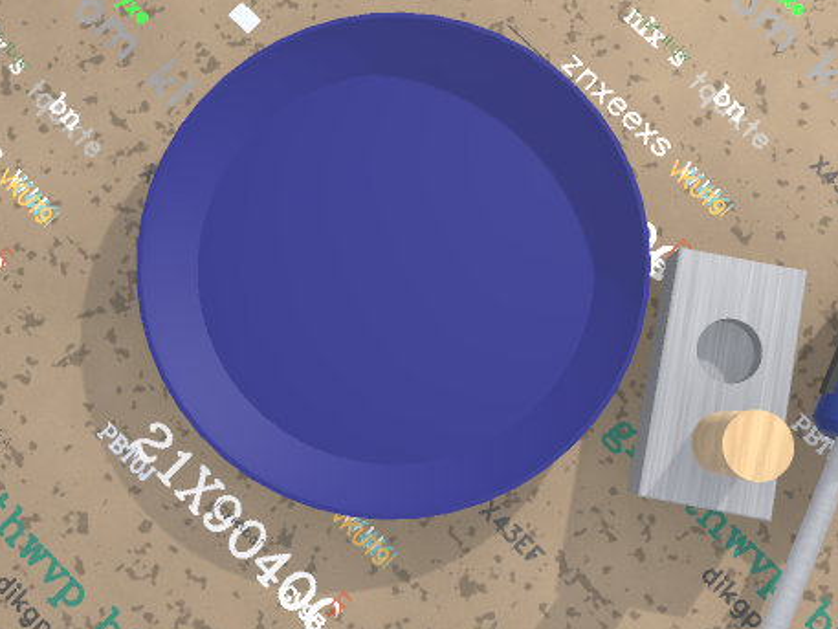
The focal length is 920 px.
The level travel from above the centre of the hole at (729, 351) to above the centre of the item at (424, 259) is 10.3 cm.
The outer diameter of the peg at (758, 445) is 1.8 cm.
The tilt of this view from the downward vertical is 8 deg.
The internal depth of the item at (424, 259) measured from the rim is 1.1 cm.
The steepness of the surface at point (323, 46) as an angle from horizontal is 38 deg.
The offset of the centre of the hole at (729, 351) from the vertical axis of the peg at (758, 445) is 2.7 cm.
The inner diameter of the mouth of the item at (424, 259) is 15.2 cm.
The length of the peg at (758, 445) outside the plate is 3.2 cm.
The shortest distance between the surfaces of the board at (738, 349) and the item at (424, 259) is 0.6 cm.
